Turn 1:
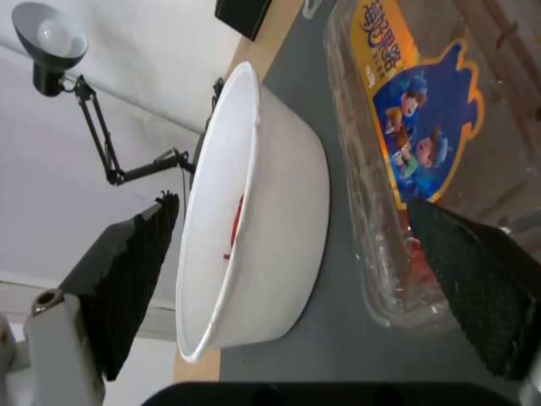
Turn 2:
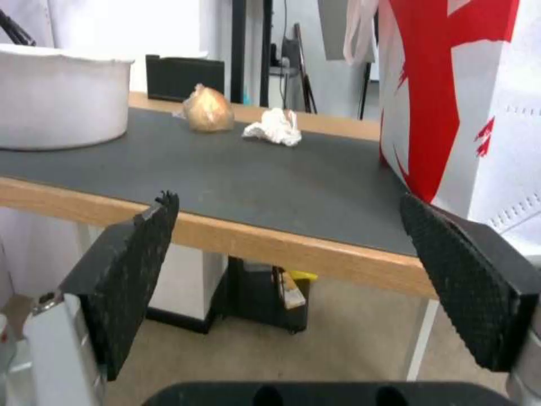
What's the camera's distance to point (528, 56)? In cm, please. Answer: I'd estimate 18.4 cm.
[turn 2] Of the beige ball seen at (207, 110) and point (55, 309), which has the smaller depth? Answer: Point (55, 309), by the look of it.
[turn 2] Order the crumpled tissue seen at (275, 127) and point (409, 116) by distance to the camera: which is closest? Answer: Point (409, 116) is closer.
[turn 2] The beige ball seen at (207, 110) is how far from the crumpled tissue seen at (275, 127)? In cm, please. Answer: Somewhere around 13.0 cm.
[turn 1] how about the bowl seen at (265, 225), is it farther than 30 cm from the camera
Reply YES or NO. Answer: NO
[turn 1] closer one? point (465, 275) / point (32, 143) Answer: Point (465, 275) is closer to the camera.
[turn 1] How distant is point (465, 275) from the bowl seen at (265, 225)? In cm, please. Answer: Roughly 13.3 cm.
